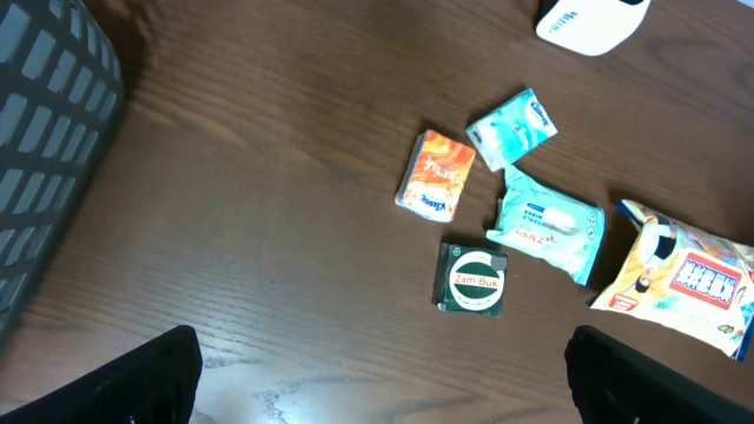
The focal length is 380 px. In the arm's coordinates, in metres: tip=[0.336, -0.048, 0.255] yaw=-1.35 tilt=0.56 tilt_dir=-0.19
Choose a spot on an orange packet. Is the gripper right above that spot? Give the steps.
Orange packet: at (441, 160)
Where the gripper would land: (308, 264)
Gap right in the picture ~ 0.116 m
Gap up in the picture ~ 0.096 m
Picture right, in the arm's axes = (cos(yaw), sin(yaw)) = (cos(-1.35), sin(-1.35)) = (0.219, -0.976)
Picture up, in the arm's axes = (-sin(yaw), cos(yaw)) = (0.976, 0.219)
Move = gap right * picture right + gap up * picture up = 0.116 * (0.219, -0.976) + 0.096 * (0.976, 0.219) = (0.119, -0.092) m
New position = tip + move = (0.336, -0.048) + (0.119, -0.092) = (0.455, -0.140) m
Length of the move = sqrt(0.119**2 + (-0.092)**2) = 0.150 m
Lined up (within 0.02 m)? 0.150 >= 0.02, so no
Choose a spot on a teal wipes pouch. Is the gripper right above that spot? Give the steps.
Teal wipes pouch: at (550, 225)
Where the gripper would land: (308, 264)
Gap right in the picture ~ 0.228 m
Gap up in the picture ~ 0.037 m
Picture right, in the arm's axes = (cos(yaw), sin(yaw)) = (cos(-1.35), sin(-1.35)) = (0.219, -0.976)
Picture up, in the arm's axes = (-sin(yaw), cos(yaw)) = (0.976, 0.219)
Move = gap right * picture right + gap up * picture up = 0.228 * (0.219, -0.976) + 0.037 * (0.976, 0.219) = (0.086, -0.214) m
New position = tip + move = (0.336, -0.048) + (0.086, -0.214) = (0.422, -0.262) m
Length of the move = sqrt(0.086**2 + (-0.214)**2) = 0.231 m
Lined up (within 0.02 m)? 0.231 >= 0.02, so no
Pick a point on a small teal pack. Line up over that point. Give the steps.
Small teal pack: at (509, 133)
Where the gripper would land: (308, 264)
Gap right in the picture ~ 0.186 m
Gap up in the picture ~ 0.125 m
Picture right, in the arm's axes = (cos(yaw), sin(yaw)) = (cos(-1.35), sin(-1.35)) = (0.219, -0.976)
Picture up, in the arm's axes = (-sin(yaw), cos(yaw)) = (0.976, 0.219)
Move = gap right * picture right + gap up * picture up = 0.186 * (0.219, -0.976) + 0.125 * (0.976, 0.219) = (0.163, -0.154) m
New position = tip + move = (0.336, -0.048) + (0.163, -0.154) = (0.499, -0.202) m
Length of the move = sqrt(0.163**2 + (-0.154)**2) = 0.224 m
Lined up already (within 0.02 m)? 0.224 >= 0.02, so no
